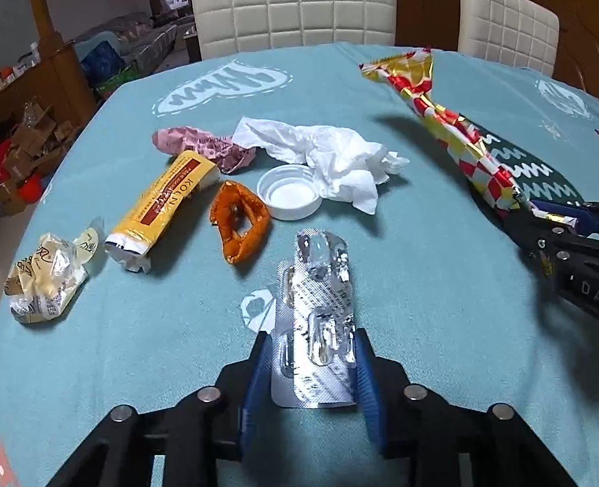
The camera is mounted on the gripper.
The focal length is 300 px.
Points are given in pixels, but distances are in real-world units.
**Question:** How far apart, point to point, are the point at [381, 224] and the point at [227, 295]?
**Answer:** Around 4 in.

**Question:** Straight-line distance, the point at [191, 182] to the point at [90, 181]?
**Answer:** Around 6 in.

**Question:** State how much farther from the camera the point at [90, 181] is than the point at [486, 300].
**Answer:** Around 3 in.

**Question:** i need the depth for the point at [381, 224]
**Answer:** Around 7 in.

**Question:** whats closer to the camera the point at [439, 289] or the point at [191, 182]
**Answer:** The point at [439, 289].

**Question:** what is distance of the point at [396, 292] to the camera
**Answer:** Around 6 in.

